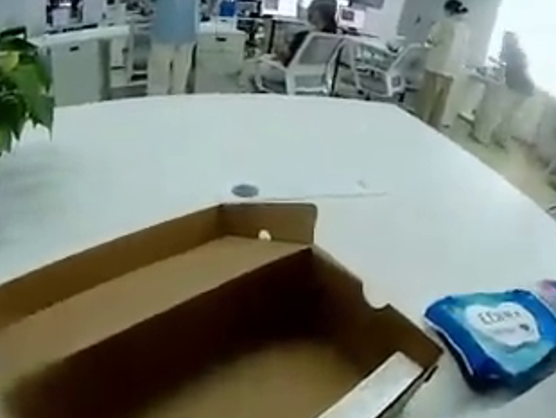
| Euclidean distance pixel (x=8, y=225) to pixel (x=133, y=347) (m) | 0.378 |
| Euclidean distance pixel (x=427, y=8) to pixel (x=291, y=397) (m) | 5.819 |
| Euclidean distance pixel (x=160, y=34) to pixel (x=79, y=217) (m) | 2.318 |
